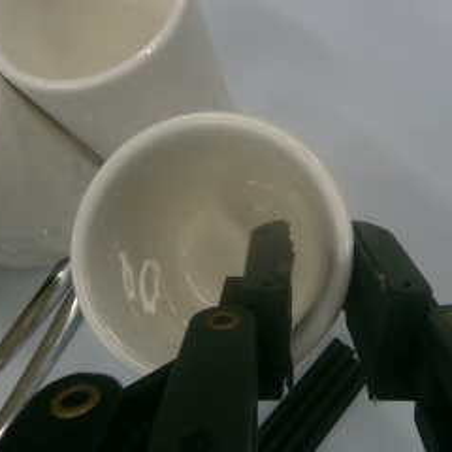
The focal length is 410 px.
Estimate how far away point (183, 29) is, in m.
0.117
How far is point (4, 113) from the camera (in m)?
0.115
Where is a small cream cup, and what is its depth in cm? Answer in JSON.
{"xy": [206, 234], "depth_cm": 11.8}
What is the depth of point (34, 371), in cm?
16.0
